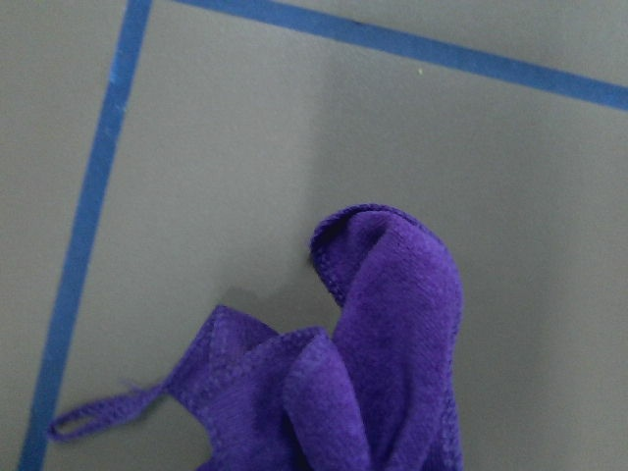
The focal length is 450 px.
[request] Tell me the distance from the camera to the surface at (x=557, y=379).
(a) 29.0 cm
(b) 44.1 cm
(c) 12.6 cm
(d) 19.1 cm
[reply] (d)
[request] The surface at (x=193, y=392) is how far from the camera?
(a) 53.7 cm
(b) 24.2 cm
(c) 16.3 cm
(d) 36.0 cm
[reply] (c)
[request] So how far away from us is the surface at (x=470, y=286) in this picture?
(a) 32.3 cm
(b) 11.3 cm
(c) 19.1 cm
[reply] (c)
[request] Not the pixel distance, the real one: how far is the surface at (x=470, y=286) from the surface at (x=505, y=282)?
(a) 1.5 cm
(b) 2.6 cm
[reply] (a)
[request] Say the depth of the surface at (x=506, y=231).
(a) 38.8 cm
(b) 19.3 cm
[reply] (b)
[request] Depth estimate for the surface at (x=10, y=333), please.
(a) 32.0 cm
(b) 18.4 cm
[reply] (b)
